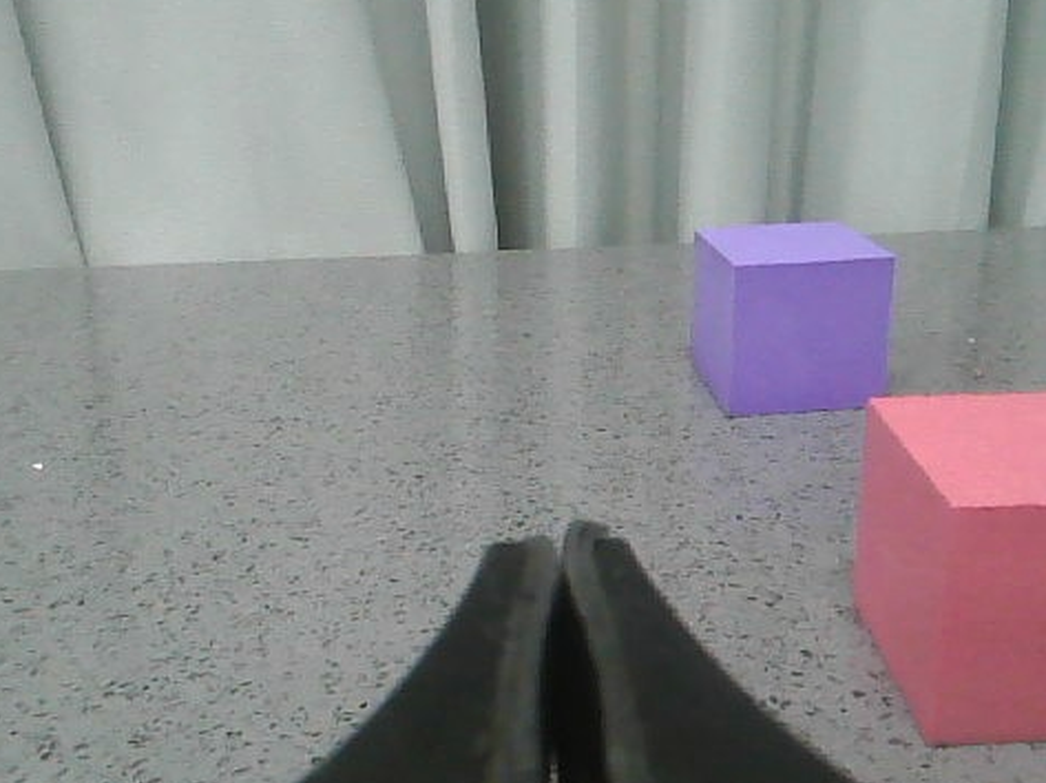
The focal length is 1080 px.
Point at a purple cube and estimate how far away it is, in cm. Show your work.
Location: (790, 326)
Endpoints: (695, 319), (890, 319)
Size in pixels = 890 - 695 = 195 px
Actual size ~ 7.8 cm
Distance = focal length * actual size / size in pixels = 1080 * 7.8 / 195 = 43.2 cm
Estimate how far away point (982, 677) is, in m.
0.234
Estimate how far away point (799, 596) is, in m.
0.296
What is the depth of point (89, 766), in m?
0.240
